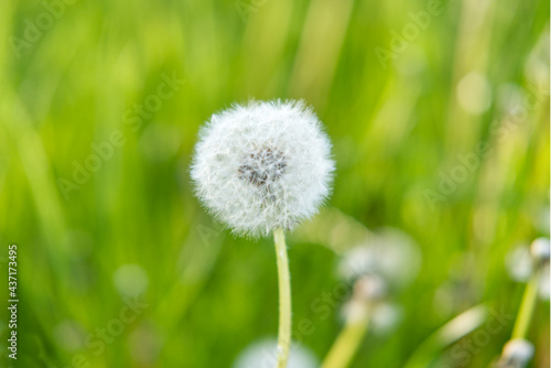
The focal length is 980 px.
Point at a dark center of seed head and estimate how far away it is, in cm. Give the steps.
Location: (262, 166)
Edge pixels: (239, 175), (284, 159)
Size in pixels = √((284 - 239)² + (175 - 159)²) = 48 px
Real size ≈ 1.5 cm
Distance = focal length · real size / size in pixels = 980 · 1.5 / 48 = 30.6 cm
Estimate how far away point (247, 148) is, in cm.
30.8
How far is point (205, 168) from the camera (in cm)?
31.2
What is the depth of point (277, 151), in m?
0.308
